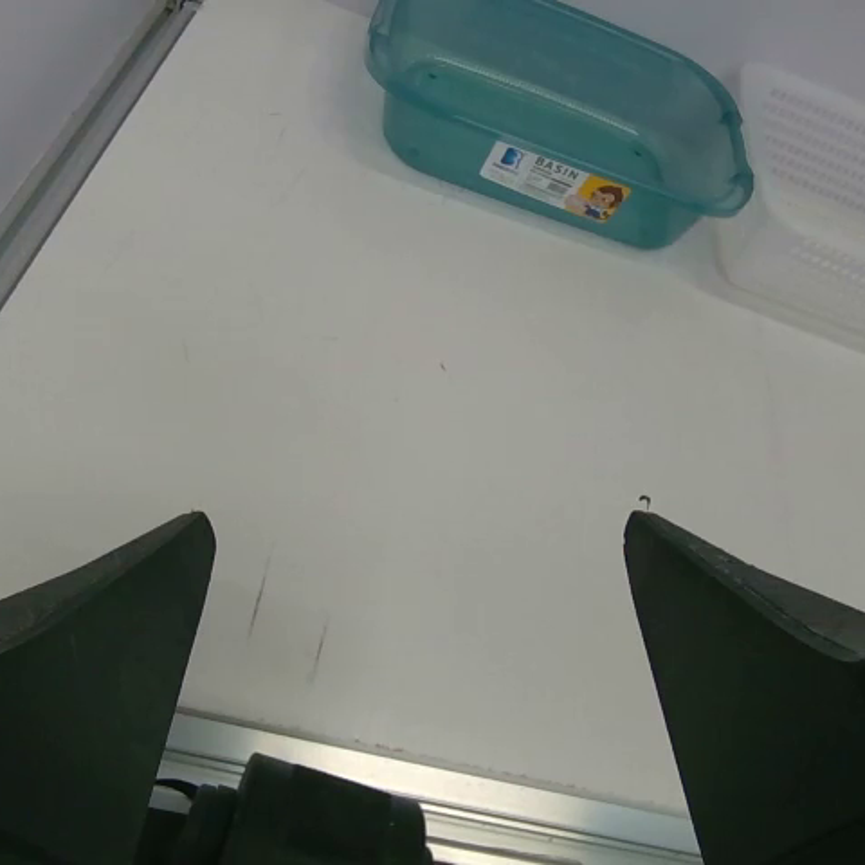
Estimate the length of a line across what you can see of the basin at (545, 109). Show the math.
Real size ~ 35.7 cm
Opposite edges: (365, 43), (754, 181)
Size in pixels = sqrt((754 - 365)**2 + (181 - 43)**2) = 413 px
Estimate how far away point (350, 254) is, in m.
0.56
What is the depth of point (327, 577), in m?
0.43
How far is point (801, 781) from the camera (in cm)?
8.0
